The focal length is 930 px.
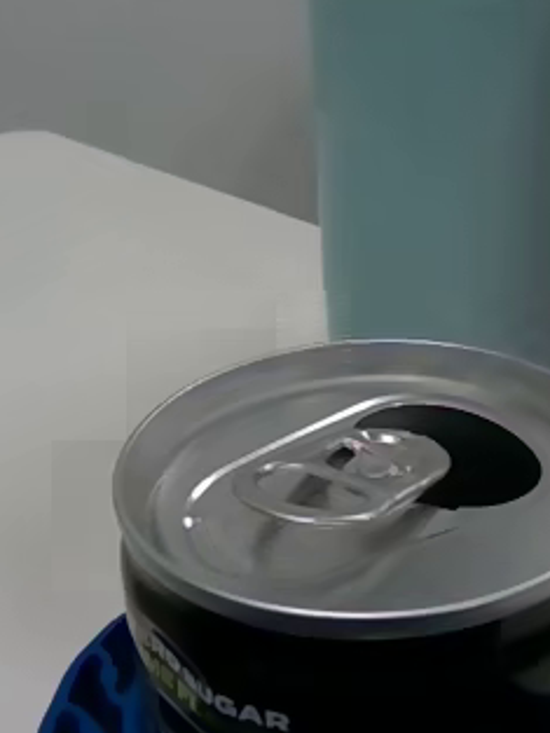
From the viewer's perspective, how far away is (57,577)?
15.04 inches

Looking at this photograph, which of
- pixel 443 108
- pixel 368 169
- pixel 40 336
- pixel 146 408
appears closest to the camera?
pixel 443 108

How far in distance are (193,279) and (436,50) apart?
302mm

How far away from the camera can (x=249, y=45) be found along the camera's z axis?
68.52 inches

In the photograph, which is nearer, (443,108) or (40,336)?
(443,108)

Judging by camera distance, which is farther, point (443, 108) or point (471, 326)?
point (471, 326)

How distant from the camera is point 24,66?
146.3cm

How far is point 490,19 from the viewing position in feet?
1.096

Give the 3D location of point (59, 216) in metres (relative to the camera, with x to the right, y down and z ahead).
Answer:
(-0.166, -0.118, 0.730)

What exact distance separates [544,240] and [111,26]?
1320 millimetres

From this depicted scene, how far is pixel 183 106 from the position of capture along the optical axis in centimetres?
169.3

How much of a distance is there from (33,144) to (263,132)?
0.988 m

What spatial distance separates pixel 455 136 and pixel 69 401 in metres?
0.247

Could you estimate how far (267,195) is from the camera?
1.911 metres

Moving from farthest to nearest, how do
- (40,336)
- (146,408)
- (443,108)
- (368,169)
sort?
1. (40,336)
2. (146,408)
3. (368,169)
4. (443,108)

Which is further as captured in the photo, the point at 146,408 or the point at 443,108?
the point at 146,408

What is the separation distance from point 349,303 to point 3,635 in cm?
20.5

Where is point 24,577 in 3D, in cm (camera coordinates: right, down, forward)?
(-9.8, 8.2, 38.2)

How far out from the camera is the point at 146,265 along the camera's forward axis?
0.641 metres

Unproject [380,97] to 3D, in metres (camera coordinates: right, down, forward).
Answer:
(0.043, -0.111, 0.369)

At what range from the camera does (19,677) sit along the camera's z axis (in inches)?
13.33

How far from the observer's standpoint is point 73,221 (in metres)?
0.718

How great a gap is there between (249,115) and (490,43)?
151.5 cm
